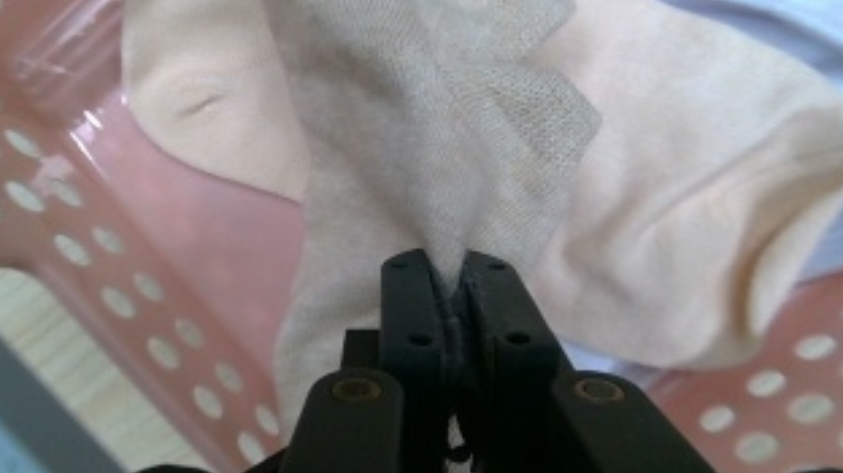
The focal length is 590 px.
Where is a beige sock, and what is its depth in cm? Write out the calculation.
Pixel: (722, 166)
Edges: (601, 349), (730, 31)
Size in the image = sqrt((730 - 601)^2 + (349 - 31)^2) = 343 px
Actual size: about 8.0 cm
Distance from the camera = focal length * actual size / size in the image = 590 * 8.0 / 343 = 13.8 cm
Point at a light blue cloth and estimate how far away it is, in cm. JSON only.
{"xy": [828, 1], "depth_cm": 13.6}
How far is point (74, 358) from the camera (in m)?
0.18
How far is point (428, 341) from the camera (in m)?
0.08
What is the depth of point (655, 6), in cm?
13.6
